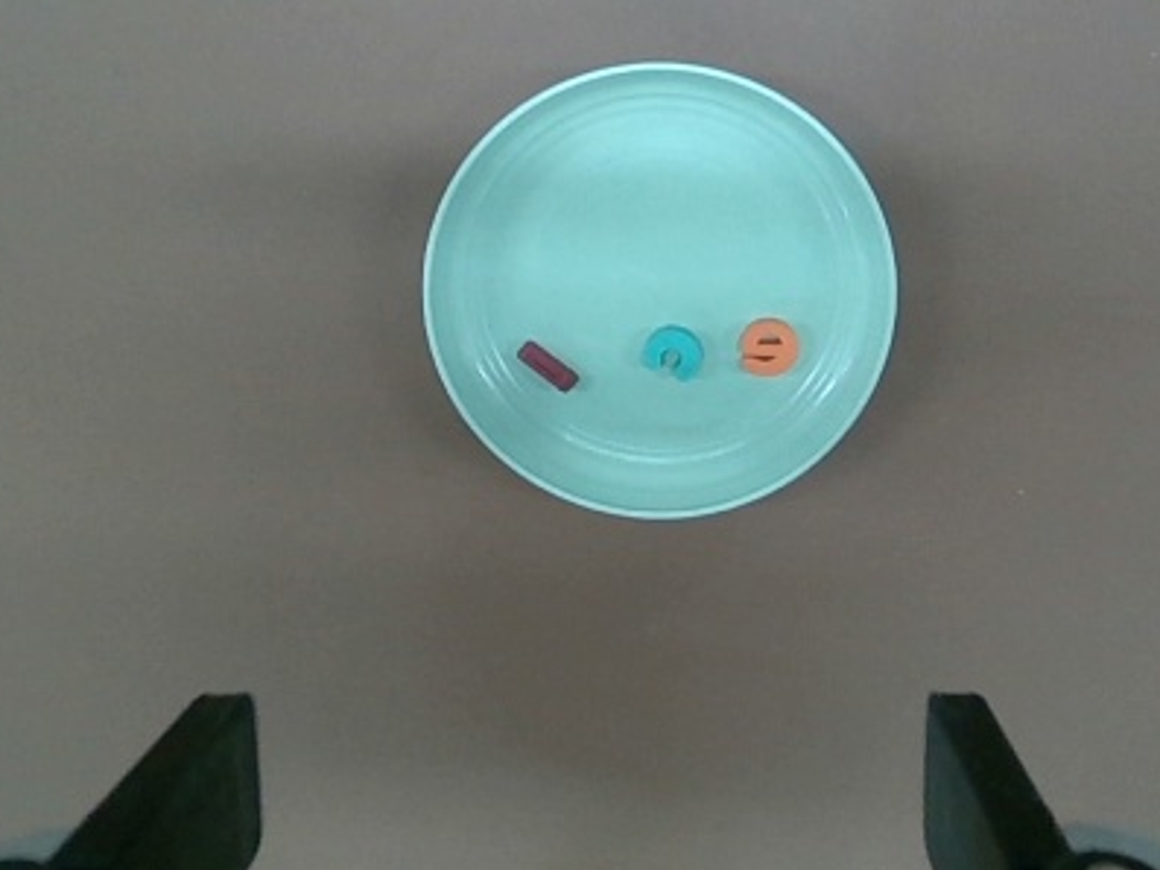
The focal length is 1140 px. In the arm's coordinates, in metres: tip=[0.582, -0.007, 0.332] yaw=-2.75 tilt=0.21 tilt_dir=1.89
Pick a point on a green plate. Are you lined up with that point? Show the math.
Green plate: at (647, 197)
Going straight down, the gripper lands at: (651, 208)
Error right in the image ~ -0.001 m
Error up in the image ~ 0.005 m
Image right, in the arm's axes = (cos(yaw), sin(yaw)) = (cos(-2.75), sin(-2.75)) = (-0.924, -0.382)
Image up, in the arm's axes = (-sin(yaw), cos(yaw)) = (0.382, -0.924)
Move = error right * image right + error up * image up = -0.001 * (-0.924, -0.382) + 0.005 * (0.382, -0.924) = (0.003, -0.004) m
New position = tip + move = (0.582, -0.007) + (0.003, -0.004) = (0.585, -0.011) m
Length of the move = sqrt(0.003**2 + (-0.004)**2) = 0.005 m
Lined up (within 0.02 m)? 0.005 < 0.02, so yes
